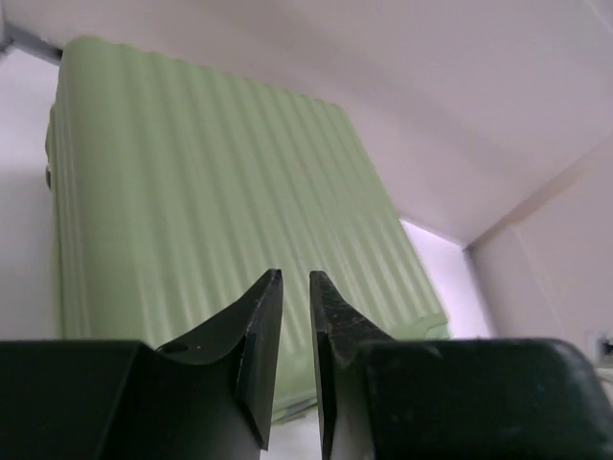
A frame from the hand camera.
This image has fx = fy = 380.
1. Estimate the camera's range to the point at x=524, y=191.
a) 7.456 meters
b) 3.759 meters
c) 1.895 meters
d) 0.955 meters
d) 0.955 meters
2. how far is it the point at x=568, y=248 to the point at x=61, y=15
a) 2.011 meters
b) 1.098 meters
b) 1.098 meters
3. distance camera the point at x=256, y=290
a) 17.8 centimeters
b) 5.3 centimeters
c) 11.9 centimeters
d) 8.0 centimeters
c) 11.9 centimeters
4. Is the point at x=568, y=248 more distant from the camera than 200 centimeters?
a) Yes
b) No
b) No
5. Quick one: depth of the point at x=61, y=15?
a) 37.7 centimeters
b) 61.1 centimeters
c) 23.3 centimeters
b) 61.1 centimeters
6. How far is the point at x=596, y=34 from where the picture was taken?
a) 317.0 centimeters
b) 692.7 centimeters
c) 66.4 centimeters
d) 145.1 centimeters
c) 66.4 centimeters
